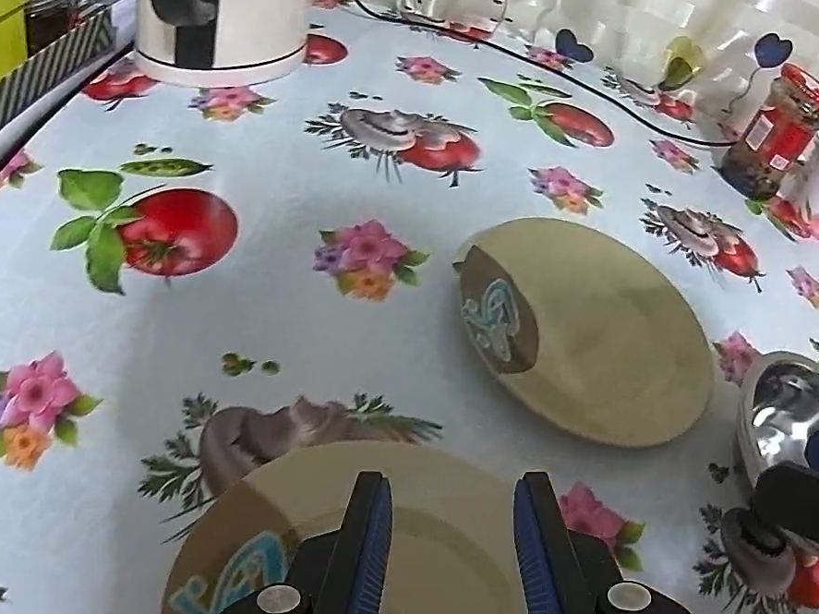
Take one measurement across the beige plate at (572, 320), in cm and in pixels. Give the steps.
Actual span ~ 15.0 cm
Opposite edges: (473, 238), (693, 422)
Span in pixels = sqrt((693 - 473)**2 + (422 - 238)**2) = 287 px
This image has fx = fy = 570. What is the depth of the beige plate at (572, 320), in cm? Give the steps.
Distance = focal length * actual span / span in pixels = 570 * 15.0 / 287 = 29.8 cm
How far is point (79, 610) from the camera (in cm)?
15.8
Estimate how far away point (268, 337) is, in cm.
24.9
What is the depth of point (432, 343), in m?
0.274
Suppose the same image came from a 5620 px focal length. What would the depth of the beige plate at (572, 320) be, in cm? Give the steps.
Distance = focal length * actual span / span in pixels = 5620 * 15.0 / 287 = 293.7 cm
